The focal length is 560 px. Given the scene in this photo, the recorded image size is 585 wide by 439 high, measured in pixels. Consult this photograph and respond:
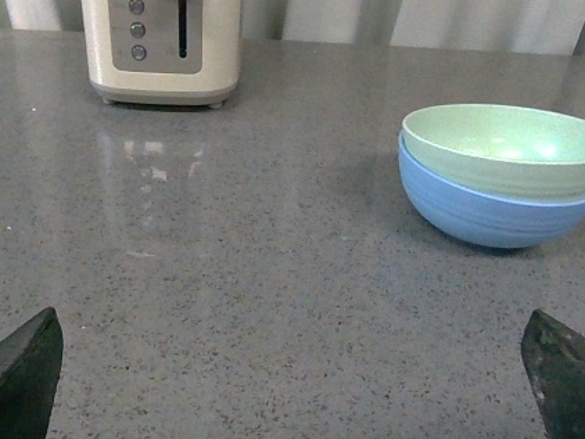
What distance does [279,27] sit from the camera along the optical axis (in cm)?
79.8

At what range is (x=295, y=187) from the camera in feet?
1.45

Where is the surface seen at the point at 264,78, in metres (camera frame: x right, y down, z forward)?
(-0.035, -0.169, 0.659)

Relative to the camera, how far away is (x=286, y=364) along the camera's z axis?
0.29 metres

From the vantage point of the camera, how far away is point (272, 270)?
0.35 meters

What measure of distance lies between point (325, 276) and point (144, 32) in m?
0.29

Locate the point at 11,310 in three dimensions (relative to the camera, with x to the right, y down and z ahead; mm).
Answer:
(-158, 52, 296)

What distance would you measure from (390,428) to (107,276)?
18.3 centimetres

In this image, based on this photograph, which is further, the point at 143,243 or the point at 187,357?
the point at 143,243

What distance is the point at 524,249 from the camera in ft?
1.30

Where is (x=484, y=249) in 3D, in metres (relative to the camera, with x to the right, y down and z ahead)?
(0.130, 0.021, 0.392)

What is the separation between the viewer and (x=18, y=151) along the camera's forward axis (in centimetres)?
45.2

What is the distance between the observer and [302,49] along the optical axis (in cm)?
77.1

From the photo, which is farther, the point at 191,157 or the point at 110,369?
the point at 191,157

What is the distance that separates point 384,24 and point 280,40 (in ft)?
0.50

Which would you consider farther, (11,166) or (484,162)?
(11,166)

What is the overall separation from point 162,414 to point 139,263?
0.12 metres

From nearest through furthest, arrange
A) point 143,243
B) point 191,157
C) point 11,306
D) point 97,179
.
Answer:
point 11,306, point 143,243, point 97,179, point 191,157

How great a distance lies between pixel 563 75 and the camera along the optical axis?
2.492 ft

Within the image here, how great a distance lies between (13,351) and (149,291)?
24.8cm

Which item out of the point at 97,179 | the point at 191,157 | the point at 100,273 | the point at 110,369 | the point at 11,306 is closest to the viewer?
the point at 110,369

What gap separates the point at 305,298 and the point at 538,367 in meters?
0.23

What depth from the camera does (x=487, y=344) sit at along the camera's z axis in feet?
1.04
